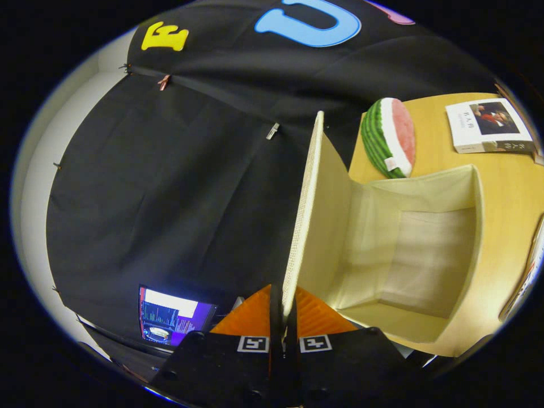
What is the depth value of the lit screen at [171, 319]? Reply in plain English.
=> The distance from the camera to the lit screen at [171, 319] is 61.6 centimetres.
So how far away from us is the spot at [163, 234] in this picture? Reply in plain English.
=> The spot at [163, 234] sits 74.6 centimetres from the camera.
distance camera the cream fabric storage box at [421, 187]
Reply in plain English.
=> The cream fabric storage box at [421, 187] lies at roughly 23.5 centimetres from the camera.
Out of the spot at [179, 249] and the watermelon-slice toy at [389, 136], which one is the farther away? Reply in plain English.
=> Measured from the camera, the farther of the spot at [179, 249] and the watermelon-slice toy at [389, 136] is the spot at [179, 249].
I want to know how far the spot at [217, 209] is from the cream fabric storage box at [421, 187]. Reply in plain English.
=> The distance of the spot at [217, 209] from the cream fabric storage box at [421, 187] is about 79.6 centimetres.
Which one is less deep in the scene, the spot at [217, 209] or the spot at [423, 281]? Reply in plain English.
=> Weighing the spot at [217, 209] against the spot at [423, 281] for camera distance, the nearer is the spot at [423, 281].
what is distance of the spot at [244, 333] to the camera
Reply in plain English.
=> The z-distance from the camera to the spot at [244, 333] is 7.3 centimetres.
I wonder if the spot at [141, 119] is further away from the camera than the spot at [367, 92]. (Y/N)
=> Y
